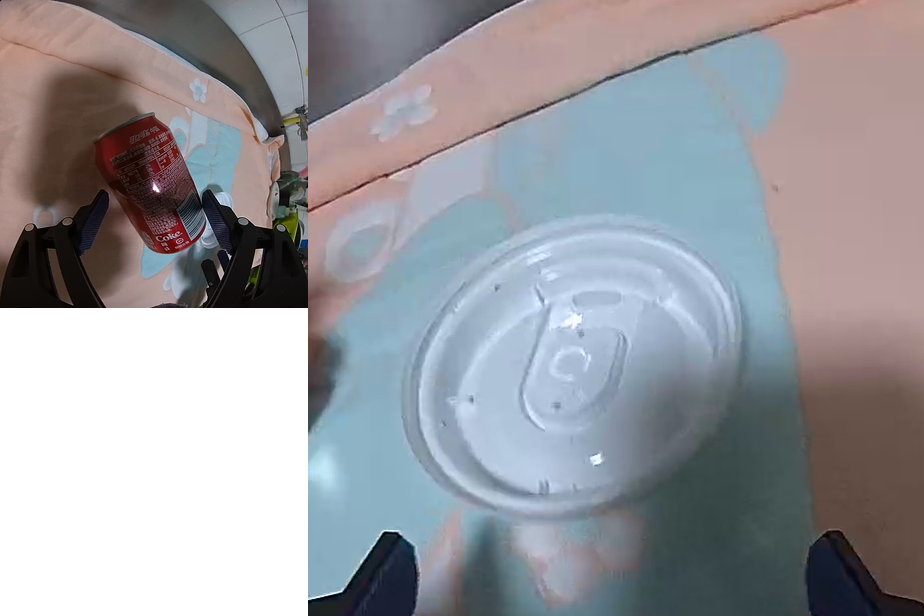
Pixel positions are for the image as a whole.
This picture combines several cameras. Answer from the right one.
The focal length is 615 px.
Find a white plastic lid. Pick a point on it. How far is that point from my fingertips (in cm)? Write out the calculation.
Where the fingertips would meet: at (611, 549), depth ≈ 12.9 cm
White plastic lid: at (574, 361), depth ≈ 18.3 cm
Forward = object depth - fingertip depth = 18.3 - 12.9 = 5.4 cm
Right of the fingertips ≈ -1.0 cm
Down from the fingertips ≈ -4.2 cm
Straight-line distance = √(forward² + right² + down²) = √(5.4² + (-1.0)² + (-4.2)²) = 6.9 cm
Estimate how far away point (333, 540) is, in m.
0.17
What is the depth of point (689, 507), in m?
0.15
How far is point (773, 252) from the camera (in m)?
0.19
